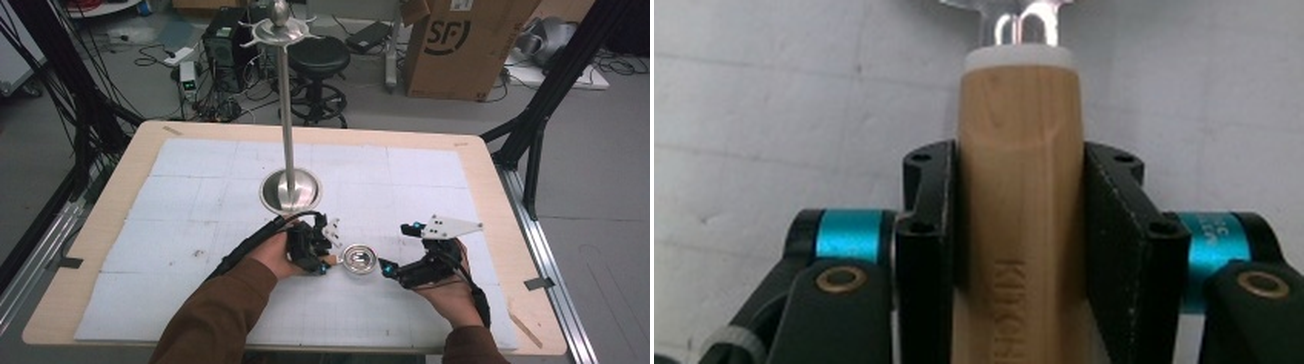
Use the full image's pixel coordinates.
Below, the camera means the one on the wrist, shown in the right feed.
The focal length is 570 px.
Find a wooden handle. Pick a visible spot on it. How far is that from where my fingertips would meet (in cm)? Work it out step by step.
Where the fingertips would meet: at (1015, 195), depth: about 11.2 cm
Wooden handle: at (1019, 242), depth: about 8.2 cm
Forward = object depth - fingertip depth = 8.2 - 11.2 = -3.0 cm
Right of the fingertips: about -0.2 cm
Down from the fingertips: about 0.5 cm
Straight-line distance = sqrt(forward^2 + right^2 + down^2) = sqrt((-3.0)^2 + (-0.2)^2 + 0.5^2) = 3.0 cm
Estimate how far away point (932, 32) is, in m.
0.119
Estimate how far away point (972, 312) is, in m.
0.084
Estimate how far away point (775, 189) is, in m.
0.116
